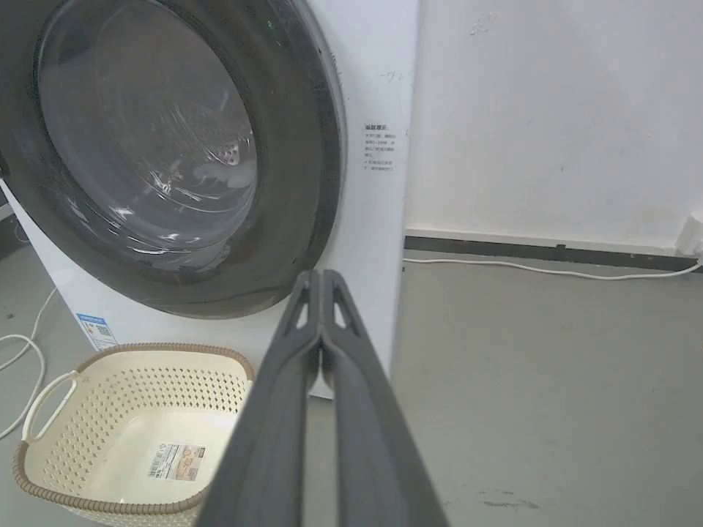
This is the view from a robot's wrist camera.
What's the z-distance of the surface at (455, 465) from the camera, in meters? about 0.576 m
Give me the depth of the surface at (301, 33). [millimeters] about 281 mm
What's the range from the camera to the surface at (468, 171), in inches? about 35.8 in
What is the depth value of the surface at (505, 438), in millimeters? about 612 mm
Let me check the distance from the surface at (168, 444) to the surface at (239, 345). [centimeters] about 21.0 cm
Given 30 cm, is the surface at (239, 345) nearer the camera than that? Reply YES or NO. NO
